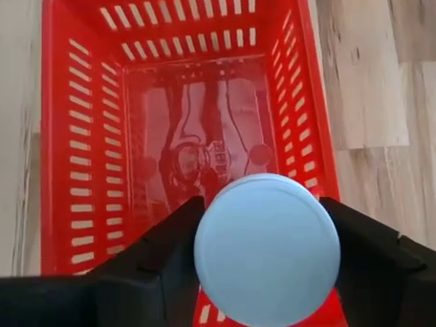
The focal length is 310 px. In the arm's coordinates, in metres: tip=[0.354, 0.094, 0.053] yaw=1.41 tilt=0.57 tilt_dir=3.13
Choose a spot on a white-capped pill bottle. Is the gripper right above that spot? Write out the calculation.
White-capped pill bottle: pixel (266, 247)
Where the gripper would land: (266, 207)
Error right in the image ≈ 0.000 m
Error up in the image ≈ -0.011 m
Image right, in the arm's axes = (cos(yaw), sin(yaw)) = (cos(1.41), sin(1.41)) = (0.160, 0.987)
Image up, in the arm's axes = (-sin(yaw), cos(yaw)) = (-0.987, 0.160)
Move = error right × image right + error up × image up = 0.000 × (0.160, 0.987) + (-0.011) × (-0.987, 0.160) = (0.011, -0.002) m
Goal = tip + move = (0.354, 0.094) + (0.011, -0.002) = (0.365, 0.092) m
Distance to move = √(0.011² + (-0.002)²) = 0.011 m
Lined up (within 0.02 m)? 0.011 < 0.02, so yes
